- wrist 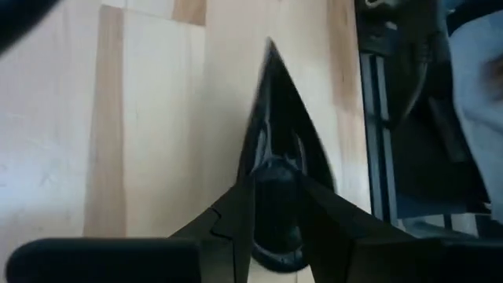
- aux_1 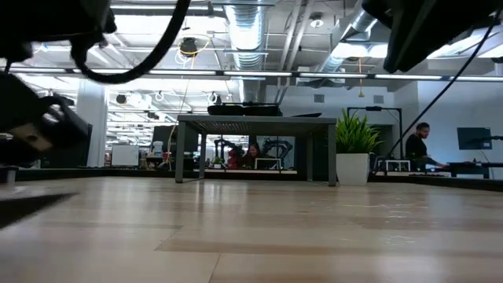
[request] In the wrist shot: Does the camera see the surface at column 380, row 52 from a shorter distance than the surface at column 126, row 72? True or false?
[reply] false
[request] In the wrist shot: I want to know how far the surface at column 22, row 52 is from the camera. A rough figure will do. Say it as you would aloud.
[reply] ninety-one millimetres
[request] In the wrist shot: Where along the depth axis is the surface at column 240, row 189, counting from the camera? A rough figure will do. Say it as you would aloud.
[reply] eighty-nine millimetres
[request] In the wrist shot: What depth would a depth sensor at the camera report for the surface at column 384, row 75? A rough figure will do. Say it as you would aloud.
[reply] one hundred sixty-three millimetres
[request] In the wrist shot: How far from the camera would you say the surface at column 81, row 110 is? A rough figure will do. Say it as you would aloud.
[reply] ninety-seven millimetres
